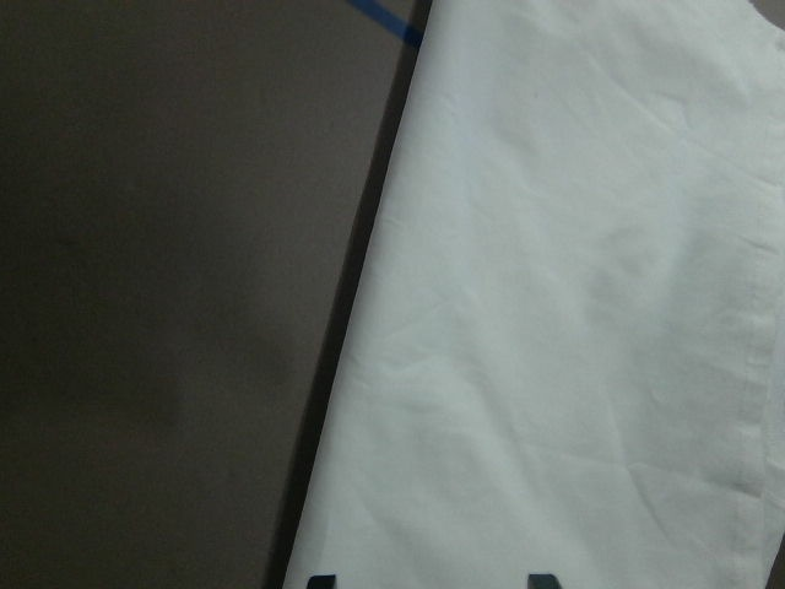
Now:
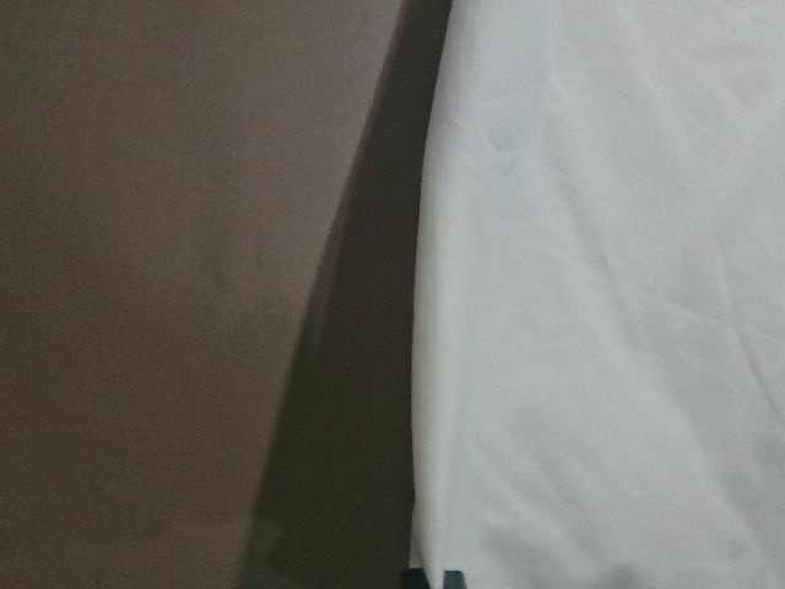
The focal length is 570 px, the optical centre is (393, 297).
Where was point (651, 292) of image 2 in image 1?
[552, 448]
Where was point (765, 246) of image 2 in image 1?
[653, 392]
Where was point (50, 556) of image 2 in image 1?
out of view
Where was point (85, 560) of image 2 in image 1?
out of view
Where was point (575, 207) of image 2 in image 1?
[487, 390]
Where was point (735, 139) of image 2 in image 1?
[625, 307]
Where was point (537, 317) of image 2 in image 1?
[455, 485]
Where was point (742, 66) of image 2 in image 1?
[631, 245]
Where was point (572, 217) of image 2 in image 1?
[484, 398]
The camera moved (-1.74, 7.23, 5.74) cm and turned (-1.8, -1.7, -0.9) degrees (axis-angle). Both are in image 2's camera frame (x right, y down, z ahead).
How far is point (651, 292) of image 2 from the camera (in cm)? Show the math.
In image 1: (552, 448)
Lens distortion: small
Corrected for the turn = (552, 448) rotated by (1.8, 1.7, 0.9) degrees = (567, 433)
Disparity in y = 433 - 292 = 141 px
Pixels from centre = 433 - 297 = 136 px
Depth = (focal length * move down - pixels from centre * move ahead) / disparity = (570 * 7.23 - 136 * 5.74) / 141 = (4121.1 - 780.64) / 141 = 3340.46 / 141 = 23.7 cm
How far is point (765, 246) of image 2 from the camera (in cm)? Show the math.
In image 1: (653, 392)
Lens distortion: small
Corrected for the turn = (653, 392) rotated by (1.8, 1.7, 0.9) degrees = (671, 379)
Disparity in y = 379 - 246 = 133 px
Pixels from centre = 379 - 297 = 82 px
Depth = (focal length * move down - pixels from centre * move ahead) / disparity = (570 * 7.23 - 82 * 5.74) / 133 = (4121.1 - 470.68) / 133 = 3650.42 / 133 = 27.4 cm
